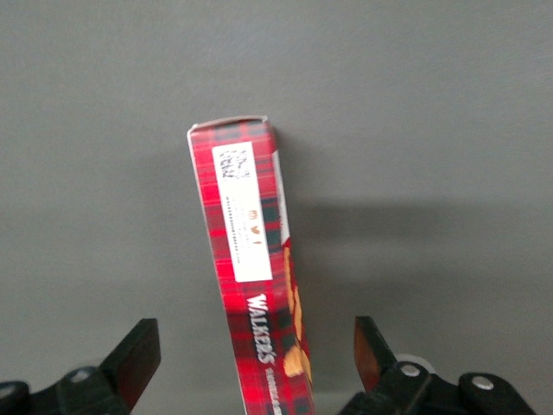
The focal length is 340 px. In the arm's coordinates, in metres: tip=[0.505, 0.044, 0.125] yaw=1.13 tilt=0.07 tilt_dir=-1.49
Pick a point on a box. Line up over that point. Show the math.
Box: pixel (233, 150)
Going straight down, the gripper lands at: (259, 298)
Error right in the picture ≈ -0.012 m
Error up in the picture ≈ 0.081 m
Picture right, in the arm's axes = (cos(yaw), sin(yaw)) = (cos(1.13), sin(1.13)) = (0.427, 0.904)
Picture up, in the arm's axes = (-sin(yaw), cos(yaw)) = (-0.904, 0.427)
Move = error right · picture right + error up · picture up = -0.012 · (0.427, 0.904) + 0.081 · (-0.904, 0.427) = (-0.078, 0.024) m
Goal = tip + move = (0.505, 0.044) + (-0.078, 0.024) = (0.427, 0.068) m
Length of the move = √((-0.078)² + 0.024²) = 0.082 m
Lined up before moving (within 0.02 m)? 0.082 ≥ 0.02, so no
